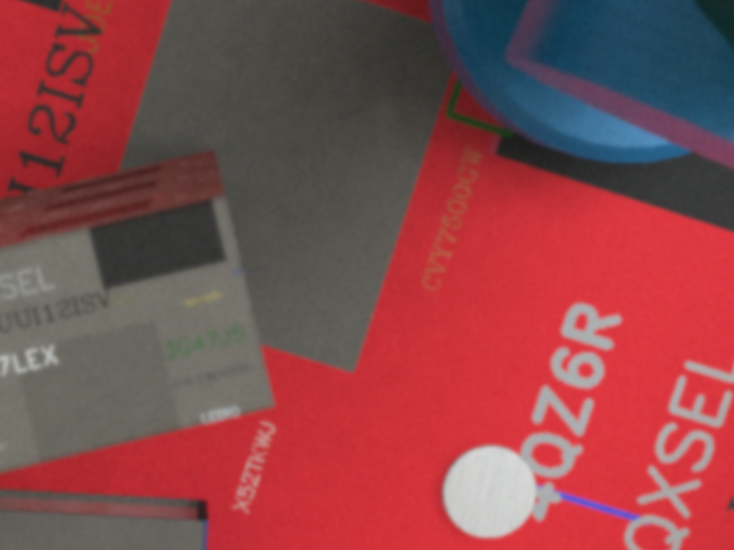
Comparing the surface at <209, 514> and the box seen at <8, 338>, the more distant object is the surface at <209, 514>.
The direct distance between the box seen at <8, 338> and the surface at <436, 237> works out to 0.196 m.
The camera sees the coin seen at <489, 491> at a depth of 0.518 m.
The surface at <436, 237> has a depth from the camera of 0.511 m.
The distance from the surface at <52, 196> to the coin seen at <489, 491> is 0.146 m.
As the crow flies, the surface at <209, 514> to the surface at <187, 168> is 0.114 m.
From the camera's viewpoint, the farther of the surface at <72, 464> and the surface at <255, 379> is the surface at <72, 464>.
